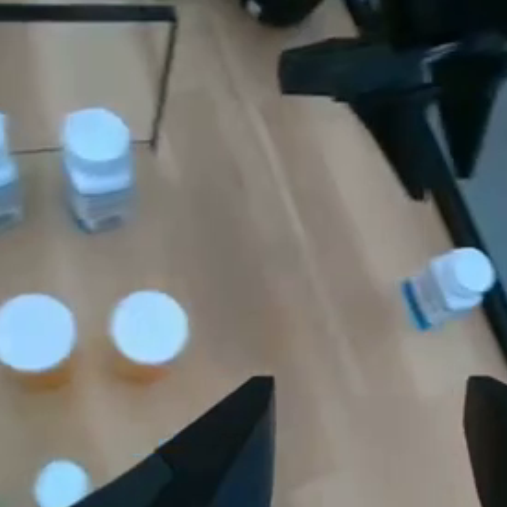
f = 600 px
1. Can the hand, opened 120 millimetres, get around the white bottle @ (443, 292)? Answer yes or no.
yes
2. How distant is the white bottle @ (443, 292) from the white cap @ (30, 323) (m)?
Approximately 0.310 metres.
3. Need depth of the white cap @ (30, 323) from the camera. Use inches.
It's 12.9 inches away.
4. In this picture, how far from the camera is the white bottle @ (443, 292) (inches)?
Roughly 19.2 inches.
